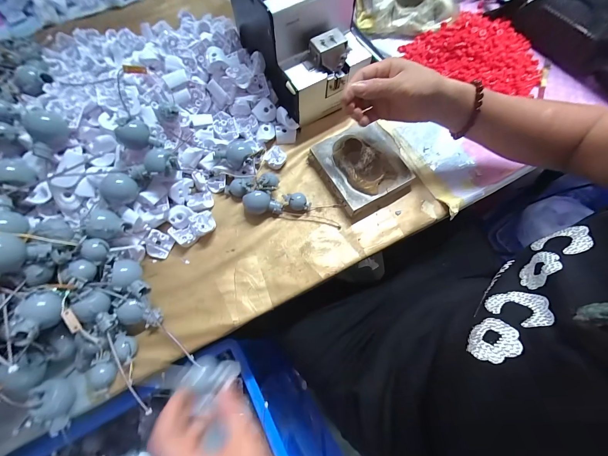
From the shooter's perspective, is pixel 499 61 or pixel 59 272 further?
pixel 499 61

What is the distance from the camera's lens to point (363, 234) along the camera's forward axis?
1.194 ft

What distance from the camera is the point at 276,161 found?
39.9cm

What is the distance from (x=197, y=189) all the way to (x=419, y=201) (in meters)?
0.324

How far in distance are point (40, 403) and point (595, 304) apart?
469mm

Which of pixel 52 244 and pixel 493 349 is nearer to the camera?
pixel 493 349

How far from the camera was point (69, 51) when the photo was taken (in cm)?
44.1

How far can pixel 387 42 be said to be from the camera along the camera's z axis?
498mm

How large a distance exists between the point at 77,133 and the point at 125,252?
174 mm

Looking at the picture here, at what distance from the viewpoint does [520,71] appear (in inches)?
18.16

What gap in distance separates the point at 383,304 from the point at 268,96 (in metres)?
0.361

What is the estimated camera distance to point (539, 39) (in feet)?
1.646

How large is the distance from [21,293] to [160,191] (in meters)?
0.171

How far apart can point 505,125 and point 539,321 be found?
257 millimetres

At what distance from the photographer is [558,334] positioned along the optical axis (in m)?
0.157

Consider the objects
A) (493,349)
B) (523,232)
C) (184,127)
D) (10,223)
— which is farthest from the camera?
(523,232)

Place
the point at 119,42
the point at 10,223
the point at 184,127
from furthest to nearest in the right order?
the point at 119,42 > the point at 184,127 > the point at 10,223

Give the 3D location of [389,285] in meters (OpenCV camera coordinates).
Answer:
(0.134, 0.089, 0.415)

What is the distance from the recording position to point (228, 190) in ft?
1.254

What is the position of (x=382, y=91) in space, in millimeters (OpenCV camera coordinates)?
(87, -150, 293)

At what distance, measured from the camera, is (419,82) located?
28.9cm

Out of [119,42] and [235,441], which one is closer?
[235,441]

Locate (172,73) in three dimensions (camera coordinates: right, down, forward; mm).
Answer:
(-193, -226, 390)
